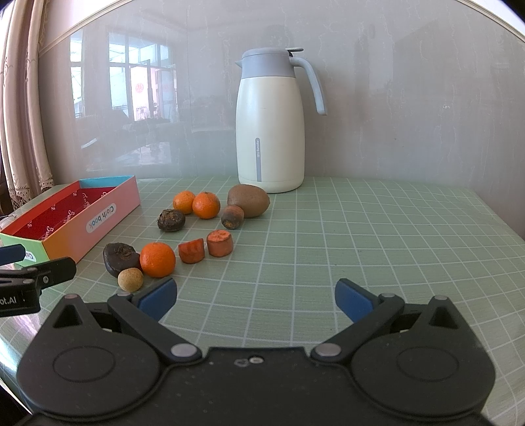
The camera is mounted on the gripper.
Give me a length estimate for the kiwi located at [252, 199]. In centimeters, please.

5.9 cm

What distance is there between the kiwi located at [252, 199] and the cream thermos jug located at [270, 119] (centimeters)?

15.0 cm

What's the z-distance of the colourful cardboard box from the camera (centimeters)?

26.0 cm

